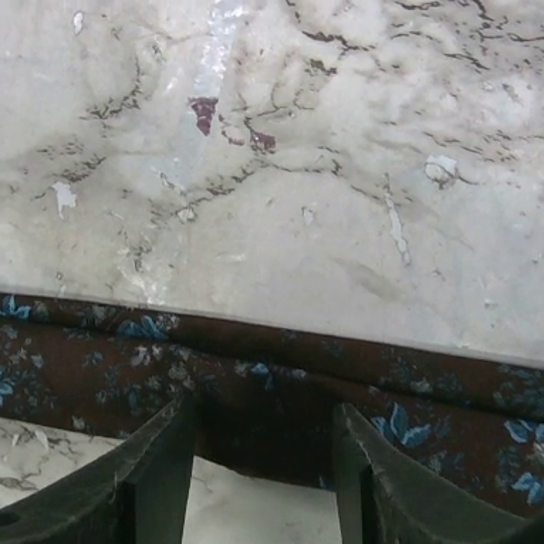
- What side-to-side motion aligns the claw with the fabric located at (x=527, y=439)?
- From here, 6.8 centimeters to the right.
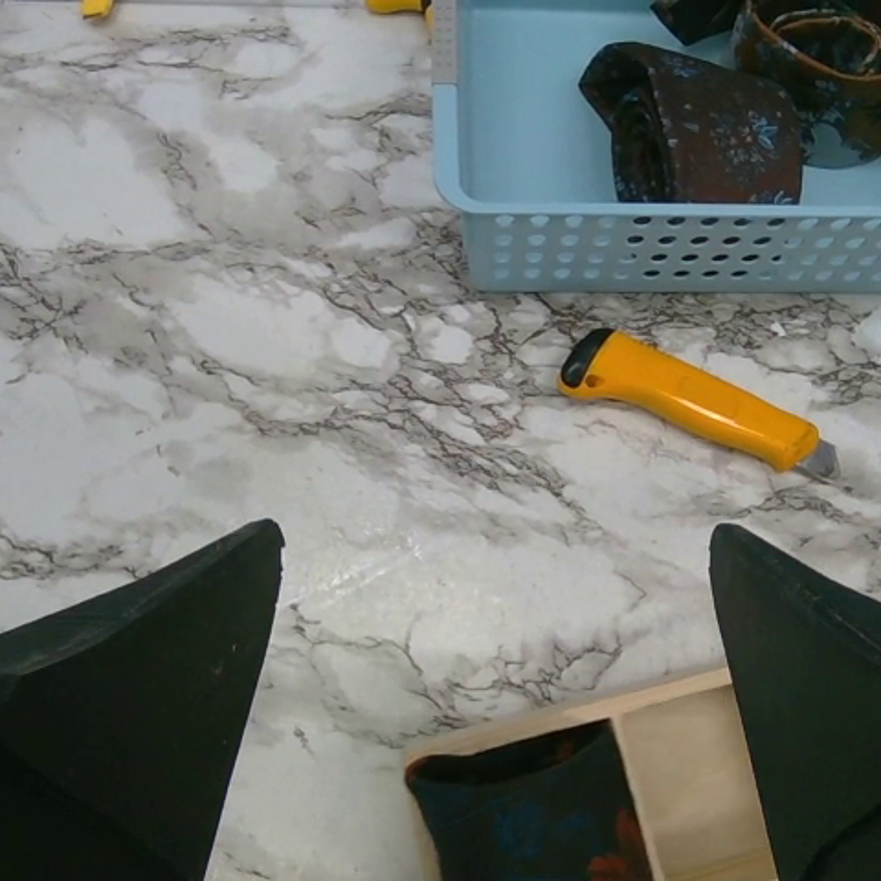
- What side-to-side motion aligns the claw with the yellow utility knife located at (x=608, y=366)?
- From here, 4.5 centimeters to the right.
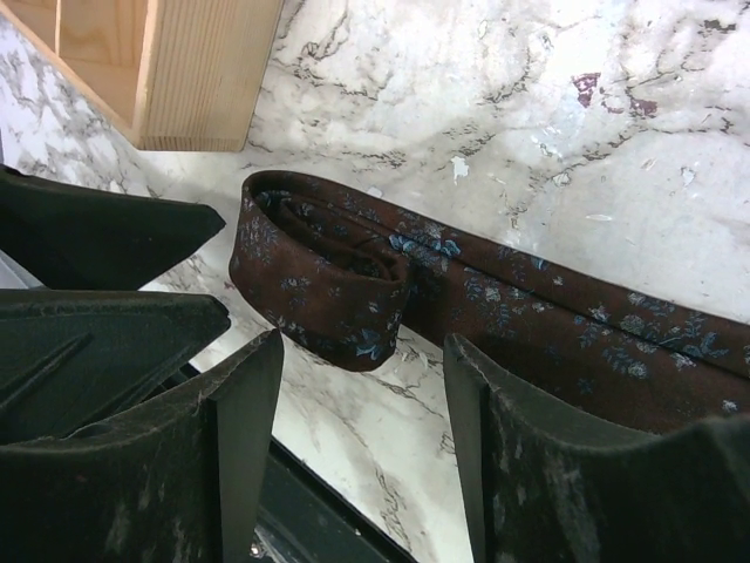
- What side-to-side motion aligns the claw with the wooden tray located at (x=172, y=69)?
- From here, 7.4 centimeters to the left.
